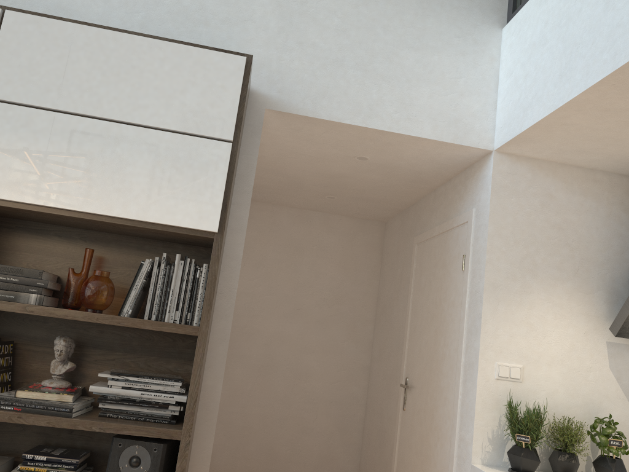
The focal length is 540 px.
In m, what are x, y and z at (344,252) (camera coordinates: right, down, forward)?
(0.26, 0.14, 4.68)

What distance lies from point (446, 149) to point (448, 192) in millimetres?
541

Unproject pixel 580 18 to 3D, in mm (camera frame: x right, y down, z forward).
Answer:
(1085, -887, 2224)

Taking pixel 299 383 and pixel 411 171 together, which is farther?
pixel 299 383

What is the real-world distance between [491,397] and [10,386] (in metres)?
2.15

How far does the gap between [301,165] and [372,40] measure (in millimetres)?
946

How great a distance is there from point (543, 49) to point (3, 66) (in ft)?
7.59

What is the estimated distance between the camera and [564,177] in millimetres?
2875

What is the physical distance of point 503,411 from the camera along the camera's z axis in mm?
2617

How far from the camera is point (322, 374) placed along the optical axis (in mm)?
4486

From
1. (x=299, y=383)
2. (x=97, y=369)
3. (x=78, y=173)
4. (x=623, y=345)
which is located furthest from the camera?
(x=299, y=383)

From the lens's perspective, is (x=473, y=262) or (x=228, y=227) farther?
(x=473, y=262)

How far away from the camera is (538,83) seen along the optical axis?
2483 millimetres

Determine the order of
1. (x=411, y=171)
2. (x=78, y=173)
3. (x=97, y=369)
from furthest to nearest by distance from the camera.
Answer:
(x=411, y=171) → (x=97, y=369) → (x=78, y=173)

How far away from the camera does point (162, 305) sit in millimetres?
2235

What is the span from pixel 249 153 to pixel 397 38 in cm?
101

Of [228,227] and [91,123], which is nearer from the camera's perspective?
[91,123]

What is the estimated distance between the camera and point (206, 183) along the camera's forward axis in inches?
87.6

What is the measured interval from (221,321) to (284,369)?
6.86 feet

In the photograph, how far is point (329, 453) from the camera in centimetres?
439

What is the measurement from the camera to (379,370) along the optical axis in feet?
14.0

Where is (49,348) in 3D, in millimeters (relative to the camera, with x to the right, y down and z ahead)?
(-1138, 484, 2338)

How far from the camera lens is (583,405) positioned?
2.68 meters
